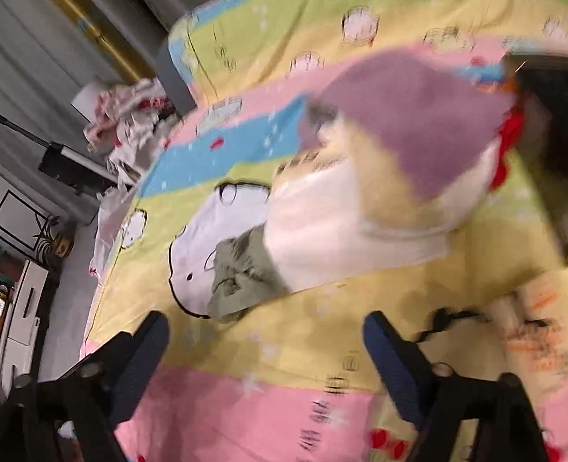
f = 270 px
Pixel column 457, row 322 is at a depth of 14 centimetres.
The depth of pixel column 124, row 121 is 54 centimetres.
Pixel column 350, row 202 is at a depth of 16 centimetres.
